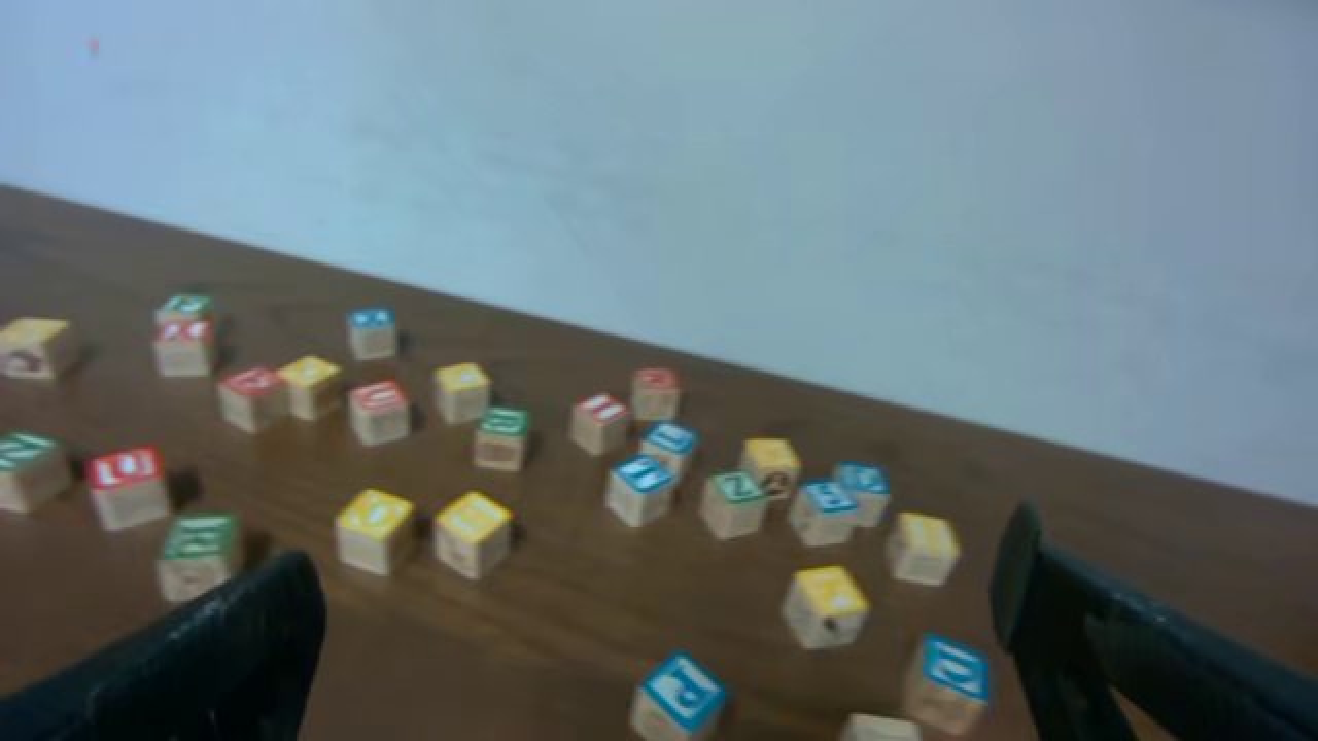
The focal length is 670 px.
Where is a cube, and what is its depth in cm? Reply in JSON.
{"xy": [474, 523], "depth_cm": 36.9}
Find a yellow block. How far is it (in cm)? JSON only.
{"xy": [377, 511], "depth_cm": 36.5}
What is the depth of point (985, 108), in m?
0.490
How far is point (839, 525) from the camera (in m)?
0.436
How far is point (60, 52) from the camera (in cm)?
63.0
